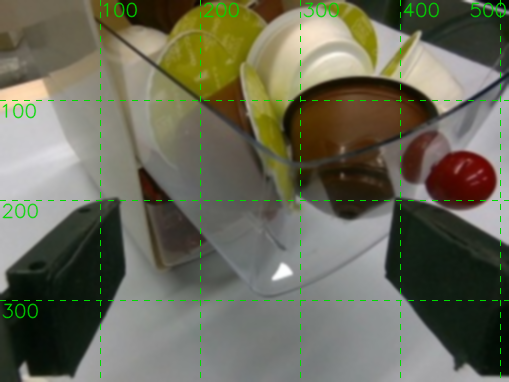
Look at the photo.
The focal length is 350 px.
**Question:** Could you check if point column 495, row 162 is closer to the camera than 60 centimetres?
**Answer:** Yes

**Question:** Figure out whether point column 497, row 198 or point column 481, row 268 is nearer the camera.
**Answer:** Point column 481, row 268

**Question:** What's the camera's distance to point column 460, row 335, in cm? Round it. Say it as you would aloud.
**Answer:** Seven centimetres

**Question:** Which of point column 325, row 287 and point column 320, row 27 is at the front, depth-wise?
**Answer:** Point column 320, row 27

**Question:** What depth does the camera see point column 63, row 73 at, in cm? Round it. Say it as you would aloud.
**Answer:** Seventeen centimetres

